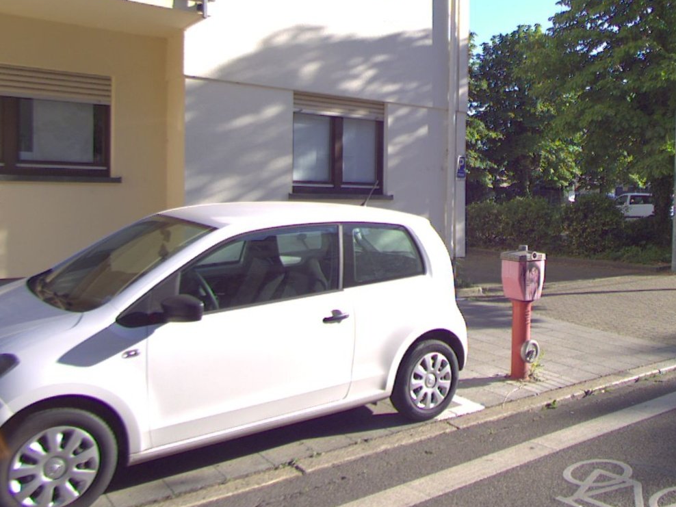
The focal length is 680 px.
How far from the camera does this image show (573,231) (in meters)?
15.2

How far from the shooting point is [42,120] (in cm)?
768

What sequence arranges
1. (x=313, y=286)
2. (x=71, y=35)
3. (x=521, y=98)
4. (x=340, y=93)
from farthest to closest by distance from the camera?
(x=521, y=98) → (x=340, y=93) → (x=71, y=35) → (x=313, y=286)

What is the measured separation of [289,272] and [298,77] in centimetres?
422

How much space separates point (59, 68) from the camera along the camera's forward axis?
7.62 m

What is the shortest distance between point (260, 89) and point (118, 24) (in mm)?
1666

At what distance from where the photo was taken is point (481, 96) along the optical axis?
36211mm

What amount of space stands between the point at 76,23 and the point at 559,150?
112 feet

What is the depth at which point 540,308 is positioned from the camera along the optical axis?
9.01 m

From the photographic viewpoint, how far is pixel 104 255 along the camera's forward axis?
4465 mm

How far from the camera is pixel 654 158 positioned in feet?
43.4

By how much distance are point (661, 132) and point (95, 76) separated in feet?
38.7

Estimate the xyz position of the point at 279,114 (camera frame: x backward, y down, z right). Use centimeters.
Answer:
(-836, -164, -70)

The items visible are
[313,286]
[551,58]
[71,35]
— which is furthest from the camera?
[551,58]

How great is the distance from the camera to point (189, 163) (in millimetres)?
7804

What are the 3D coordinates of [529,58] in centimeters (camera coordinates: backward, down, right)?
(-1542, -443, 454)

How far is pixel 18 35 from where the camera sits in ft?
24.0

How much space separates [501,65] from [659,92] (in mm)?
25590

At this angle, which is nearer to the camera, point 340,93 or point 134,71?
point 134,71

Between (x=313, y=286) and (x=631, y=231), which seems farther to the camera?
(x=631, y=231)

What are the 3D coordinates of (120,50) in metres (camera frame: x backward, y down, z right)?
(-7.87, -2.21, -2.43)

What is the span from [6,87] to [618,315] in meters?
7.63

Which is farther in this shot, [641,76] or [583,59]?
[583,59]
